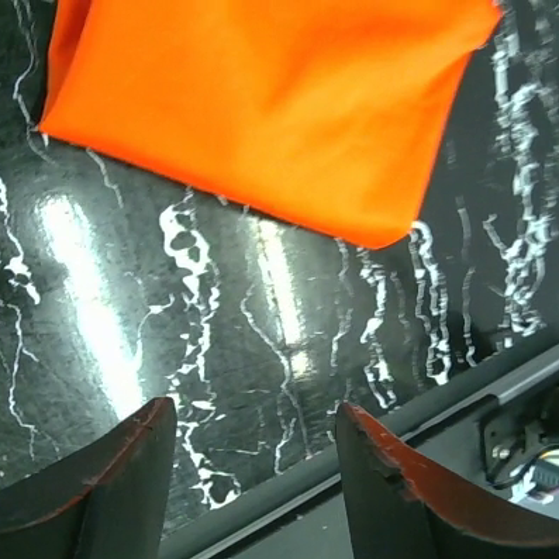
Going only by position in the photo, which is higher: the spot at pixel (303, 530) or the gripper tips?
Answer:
the gripper tips
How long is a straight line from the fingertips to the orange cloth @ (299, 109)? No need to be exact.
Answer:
approximately 21 centimeters
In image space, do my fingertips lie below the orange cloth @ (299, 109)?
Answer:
yes
